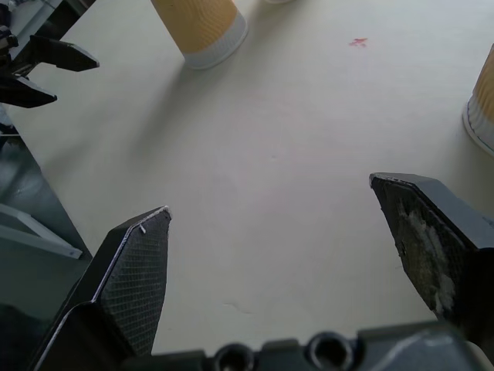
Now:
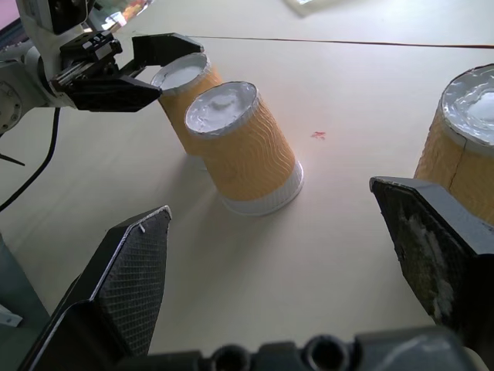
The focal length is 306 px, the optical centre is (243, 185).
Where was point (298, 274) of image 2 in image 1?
[334, 211]
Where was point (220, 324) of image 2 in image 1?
[245, 258]
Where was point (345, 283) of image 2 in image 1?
hidden
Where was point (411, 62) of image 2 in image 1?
out of view
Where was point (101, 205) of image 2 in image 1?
[132, 139]
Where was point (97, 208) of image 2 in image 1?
[129, 142]
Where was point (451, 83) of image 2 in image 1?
out of view
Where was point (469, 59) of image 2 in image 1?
out of view
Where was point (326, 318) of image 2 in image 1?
[363, 259]
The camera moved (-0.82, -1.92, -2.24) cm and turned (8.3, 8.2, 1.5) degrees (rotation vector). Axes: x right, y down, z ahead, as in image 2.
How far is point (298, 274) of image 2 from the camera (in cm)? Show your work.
Same point in image 1: (334, 211)
Lens distortion: small
Corrected for the turn = (334, 211) rotated by (-8.3, -8.2, -1.5) degrees = (291, 253)
Parallax in y = 253 − 274 = -21 px
Pixels from centre = 253 − 185 = 68 px
Depth = (focal length × move down − pixels from centre × move ahead) / parallax = (306 × (-1.92) − 68 × (-2.24)) / (-21) = (-587.52 − (-152.32)) / (-21) = -435.2 / (-21) = 20.7 cm
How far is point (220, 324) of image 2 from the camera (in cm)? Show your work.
Same point in image 1: (245, 258)
Lens distortion: small
Corrected for the turn = (245, 258) rotated by (-8.3, -8.2, -1.5) degrees = (203, 308)
Parallax in x = 203 − 220 = -17 px
Pixels from centre = 203 − 243 = -40 px
Depth = (focal length × move right − pixels from centre × move ahead) / parallax = (306 × (-0.82) − (-40) × (-2.24)) / (-17) = (-250.92 − 89.6) / (-17) = -340.52 / (-17) = 20.0 cm
